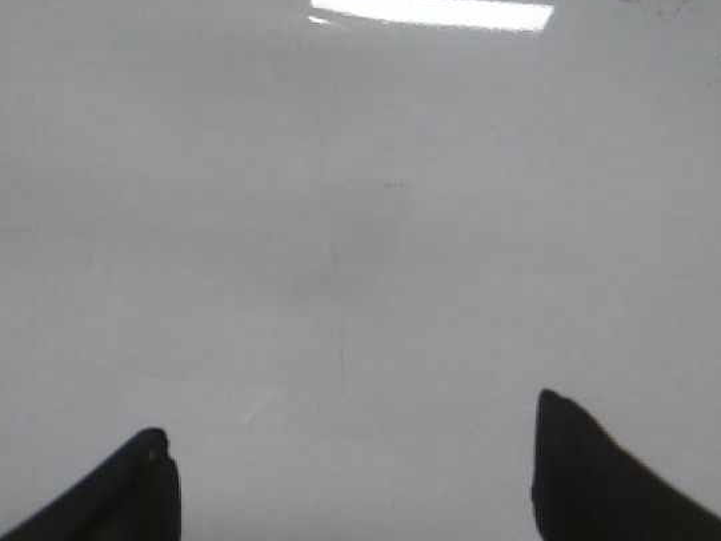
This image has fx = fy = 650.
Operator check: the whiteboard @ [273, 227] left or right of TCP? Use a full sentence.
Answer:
In this image, the whiteboard @ [273, 227] sits on the gripper's left.
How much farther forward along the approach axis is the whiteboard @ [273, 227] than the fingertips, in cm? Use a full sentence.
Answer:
The approach depth from the fingertips to the whiteboard @ [273, 227] is about 21.9 centimetres.
